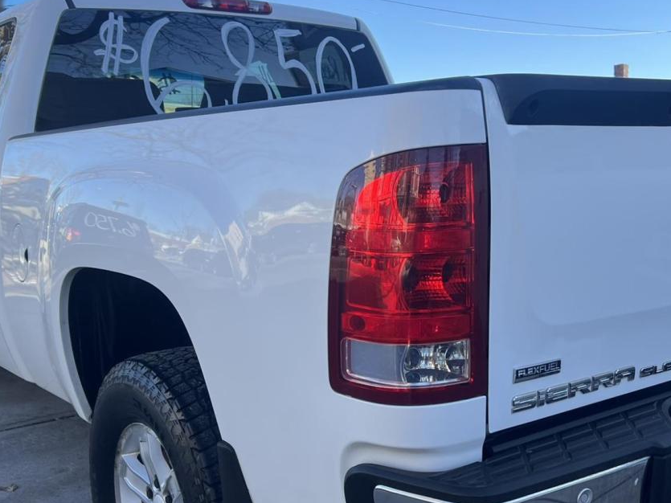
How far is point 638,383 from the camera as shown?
7.01 ft

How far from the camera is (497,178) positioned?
179 cm

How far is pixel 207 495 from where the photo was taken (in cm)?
223

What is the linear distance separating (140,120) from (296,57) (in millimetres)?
1819

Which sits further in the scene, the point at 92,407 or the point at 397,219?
the point at 92,407

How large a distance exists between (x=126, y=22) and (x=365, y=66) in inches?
52.3

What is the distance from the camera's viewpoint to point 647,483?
6.21 ft

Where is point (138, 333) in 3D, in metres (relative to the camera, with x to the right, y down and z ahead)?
(-0.74, 0.31, 3.24)

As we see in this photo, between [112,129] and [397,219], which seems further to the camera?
[112,129]

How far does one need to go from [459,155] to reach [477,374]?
463mm

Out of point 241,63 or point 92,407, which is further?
point 241,63

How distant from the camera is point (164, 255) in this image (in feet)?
7.68

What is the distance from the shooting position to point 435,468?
1.78 m

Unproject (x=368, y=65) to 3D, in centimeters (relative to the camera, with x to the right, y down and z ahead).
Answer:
(18, -100, 464)

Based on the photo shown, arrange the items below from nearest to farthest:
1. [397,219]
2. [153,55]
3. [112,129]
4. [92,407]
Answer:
[397,219] → [112,129] → [92,407] → [153,55]

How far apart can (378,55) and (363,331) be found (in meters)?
3.15

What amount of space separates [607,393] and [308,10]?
2959 mm

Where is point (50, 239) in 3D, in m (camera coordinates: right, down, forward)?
(-0.98, -0.04, 2.99)

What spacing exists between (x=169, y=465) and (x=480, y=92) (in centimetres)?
138

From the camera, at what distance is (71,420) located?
5123 mm

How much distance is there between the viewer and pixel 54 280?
299 cm

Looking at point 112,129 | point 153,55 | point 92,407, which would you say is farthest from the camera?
point 153,55

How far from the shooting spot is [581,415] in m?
2.02
